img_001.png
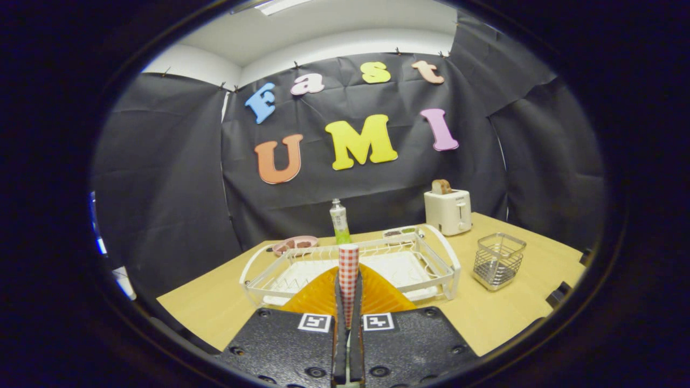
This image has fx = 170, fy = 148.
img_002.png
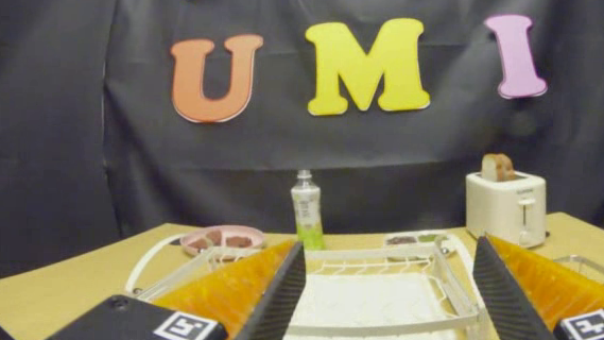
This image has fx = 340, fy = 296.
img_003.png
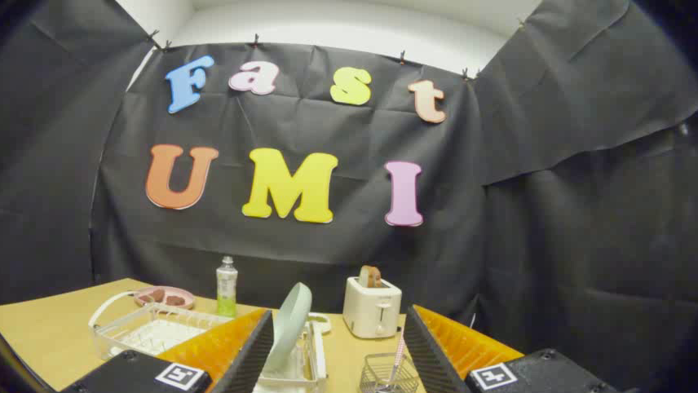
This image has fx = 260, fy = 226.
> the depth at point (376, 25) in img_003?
roughly 130.6 cm
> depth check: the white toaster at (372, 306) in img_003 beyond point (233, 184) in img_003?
no
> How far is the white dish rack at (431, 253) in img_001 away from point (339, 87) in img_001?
roughly 112.2 cm
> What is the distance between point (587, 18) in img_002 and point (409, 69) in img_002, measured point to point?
roughly 67.2 cm
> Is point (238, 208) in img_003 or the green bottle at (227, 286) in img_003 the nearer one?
the green bottle at (227, 286) in img_003
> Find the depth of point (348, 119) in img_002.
roughly 98.5 cm
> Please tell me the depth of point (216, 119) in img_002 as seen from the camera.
roughly 107.7 cm
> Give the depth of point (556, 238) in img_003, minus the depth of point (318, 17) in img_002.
-34.5 cm
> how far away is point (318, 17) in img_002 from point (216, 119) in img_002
roughly 49.5 cm
